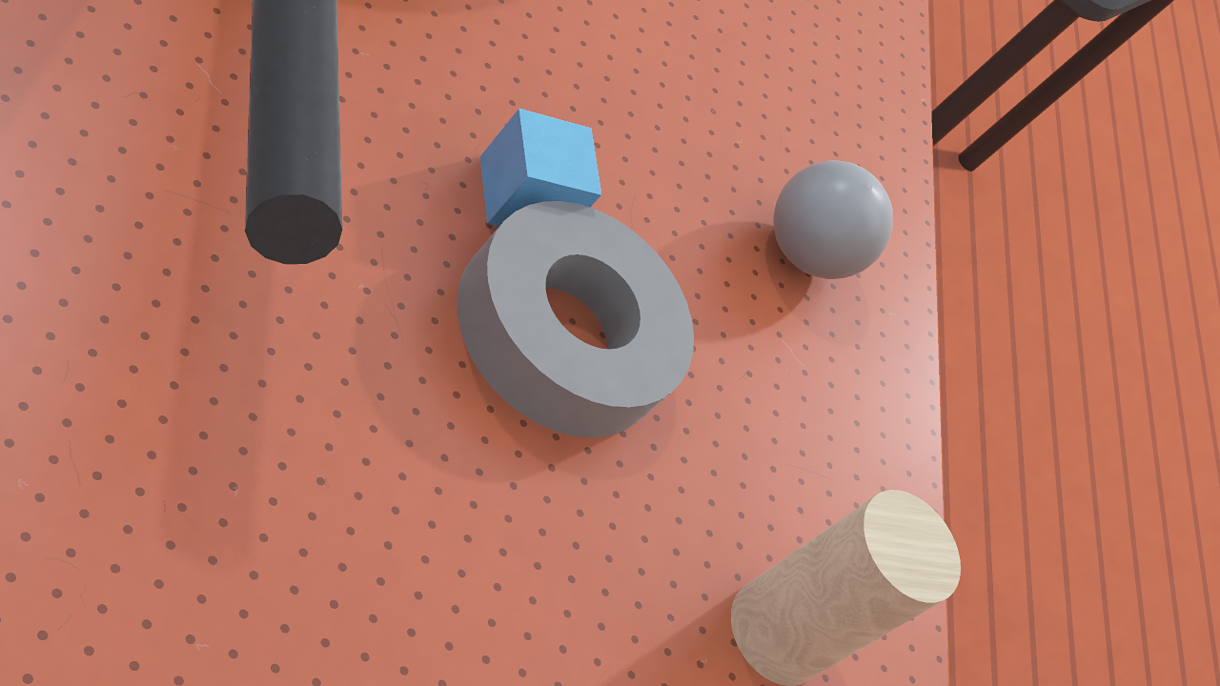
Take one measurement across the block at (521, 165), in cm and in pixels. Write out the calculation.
Physical size: about 3.5 cm
Endpoints: (481, 171), (595, 154)
Apparent size = sqrt((595 - 481)^2 + (171 - 154)^2) = 115 px
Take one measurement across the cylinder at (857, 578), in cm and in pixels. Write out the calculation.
Physical size: about 6.9 cm
Endpoints: (739, 649), (945, 526)
Apparent size = sqrt((945 - 739)^2 + (649 - 526)^2) = 240 px
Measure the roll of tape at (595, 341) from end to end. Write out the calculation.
Physical size: about 6.7 cm
Endpoints: (491, 236), (657, 403)
Apparent size = sqrt((657 - 491)^2 + (403 - 236)^2) = 235 px
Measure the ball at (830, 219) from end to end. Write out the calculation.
Physical size: about 3.9 cm
Endpoints: (773, 219), (892, 219)
Apparent size = 892 - 773 = 119 px
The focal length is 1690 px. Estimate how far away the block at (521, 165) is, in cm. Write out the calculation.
Distance = focal length * physical size / apparent size = 1690 * 3.5 / 115 = 51.4 cm
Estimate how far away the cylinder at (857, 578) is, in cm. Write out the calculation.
Distance = focal length * physical size / apparent size = 1690 * 6.9 / 240 = 48.6 cm
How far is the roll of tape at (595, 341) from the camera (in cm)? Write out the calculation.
Distance = focal length * physical size / apparent size = 1690 * 6.7 / 235 = 48.2 cm
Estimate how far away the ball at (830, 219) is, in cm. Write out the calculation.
Distance = focal length * physical size / apparent size = 1690 * 3.9 / 119 = 55.4 cm
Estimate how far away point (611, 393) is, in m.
0.48
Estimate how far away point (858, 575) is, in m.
0.44
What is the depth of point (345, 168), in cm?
49.4
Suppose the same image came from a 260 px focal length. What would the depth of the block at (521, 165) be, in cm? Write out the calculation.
Distance = focal length * physical size / apparent size = 260 * 3.5 / 115 = 7.9 cm
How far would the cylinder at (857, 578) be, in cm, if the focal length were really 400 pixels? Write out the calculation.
Distance = focal length * physical size / apparent size = 400 * 6.9 / 240 = 11.5 cm
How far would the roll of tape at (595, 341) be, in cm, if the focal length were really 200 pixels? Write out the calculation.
Distance = focal length * physical size / apparent size = 200 * 6.7 / 235 = 5.7 cm
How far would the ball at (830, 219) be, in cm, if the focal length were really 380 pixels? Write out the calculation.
Distance = focal length * physical size / apparent size = 380 * 3.9 / 119 = 12.5 cm
